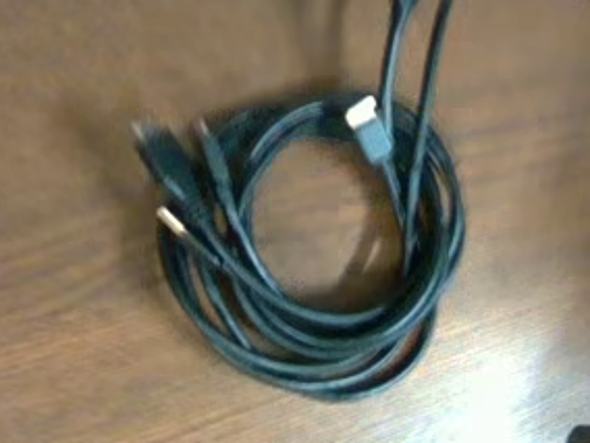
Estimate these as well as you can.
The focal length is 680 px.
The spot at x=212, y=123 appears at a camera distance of 299 mm.
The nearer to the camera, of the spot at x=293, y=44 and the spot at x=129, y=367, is the spot at x=129, y=367.
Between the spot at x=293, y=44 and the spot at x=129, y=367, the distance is 163 mm.
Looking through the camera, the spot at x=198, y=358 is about 283 mm away.
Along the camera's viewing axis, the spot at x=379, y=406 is 305 mm out.
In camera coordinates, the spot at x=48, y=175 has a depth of 274 mm.
